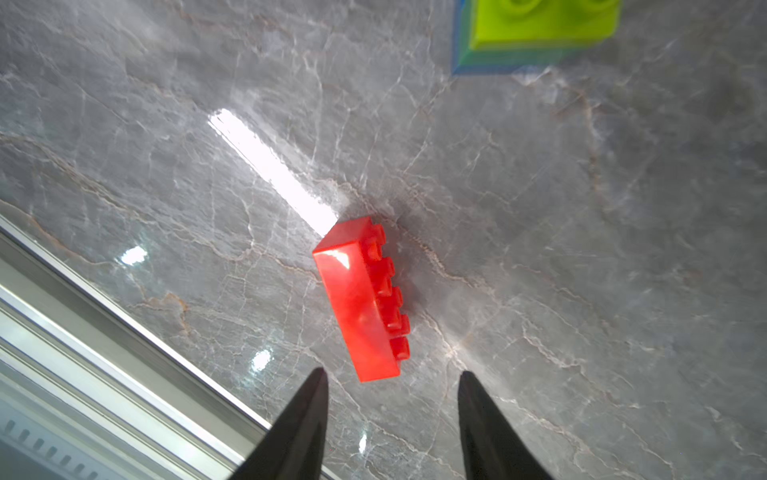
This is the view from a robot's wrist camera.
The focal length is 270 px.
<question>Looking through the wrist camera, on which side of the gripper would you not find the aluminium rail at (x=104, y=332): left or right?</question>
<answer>Right.</answer>
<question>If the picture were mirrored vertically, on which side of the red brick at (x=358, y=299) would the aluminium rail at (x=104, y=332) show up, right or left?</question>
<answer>Left.</answer>
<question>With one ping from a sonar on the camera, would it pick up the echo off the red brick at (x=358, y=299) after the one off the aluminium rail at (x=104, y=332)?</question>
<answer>No.</answer>
